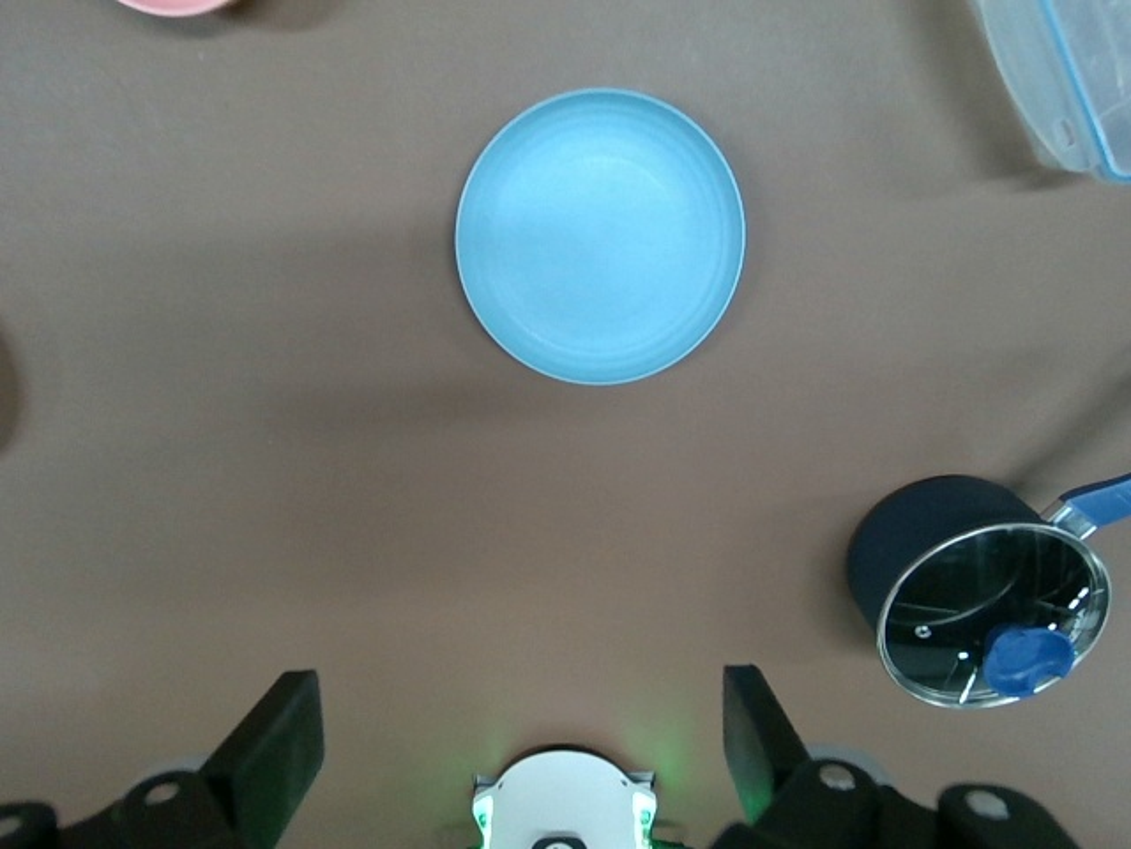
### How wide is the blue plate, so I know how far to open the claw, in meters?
0.201m

